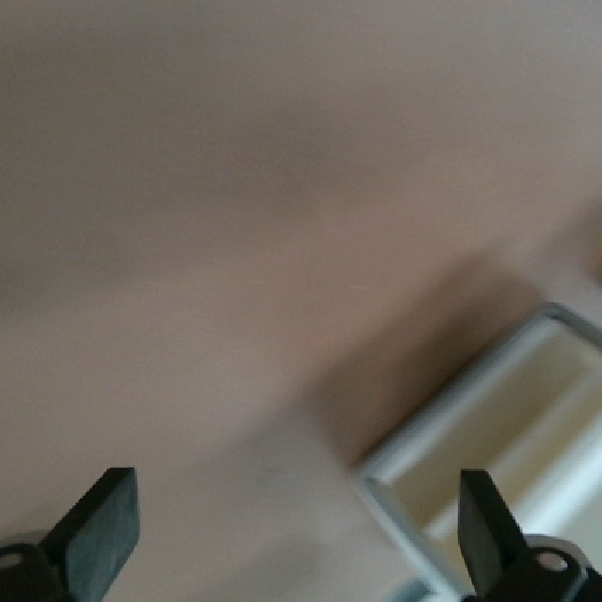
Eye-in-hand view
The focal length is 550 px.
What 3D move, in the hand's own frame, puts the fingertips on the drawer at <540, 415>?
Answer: 21.9cm to the right, then 9.4cm down, then 37.8cm forward.
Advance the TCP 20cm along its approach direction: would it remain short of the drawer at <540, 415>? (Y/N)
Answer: Y.
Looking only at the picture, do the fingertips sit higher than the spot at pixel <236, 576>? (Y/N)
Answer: Y.
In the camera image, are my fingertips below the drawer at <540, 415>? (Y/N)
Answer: Y.
